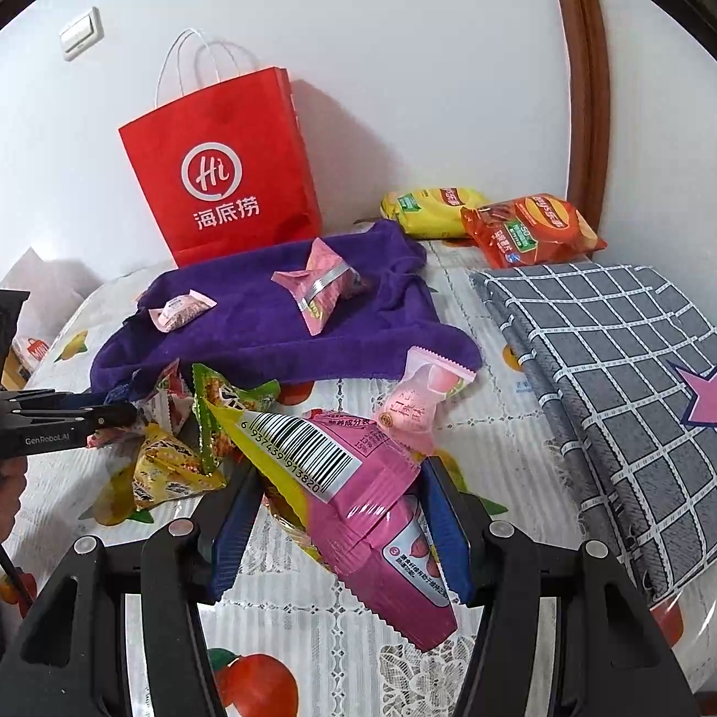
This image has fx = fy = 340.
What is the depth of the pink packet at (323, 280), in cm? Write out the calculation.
True size: about 6.0 cm
Endpoints: (297, 302), (345, 263)
Size in the image = sqrt((345 - 297)^2 + (302 - 263)^2) = 62 px
Distance = focal length * true size / size in the image = 340 * 6.0 / 62 = 32.9 cm
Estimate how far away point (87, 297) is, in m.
0.614
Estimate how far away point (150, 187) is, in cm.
36.7
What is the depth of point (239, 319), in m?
0.365
